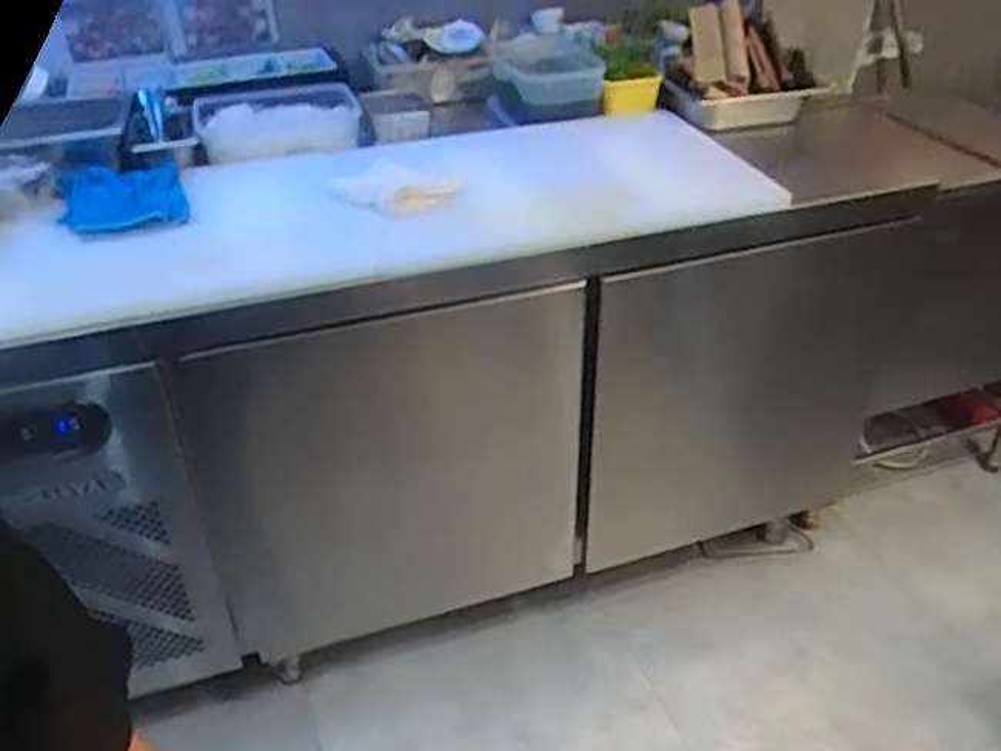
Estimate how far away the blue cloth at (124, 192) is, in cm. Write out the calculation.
Endpoints: (59, 220), (190, 207)
Actual size: about 18.9 cm
Size in pixels = sqrt((190 - 59)^2 + (220 - 207)^2) = 132 px
Focal length: about 880 px
Depth = focal length * actual size / size in pixels = 880 * 18.9 / 132 = 126.0 cm
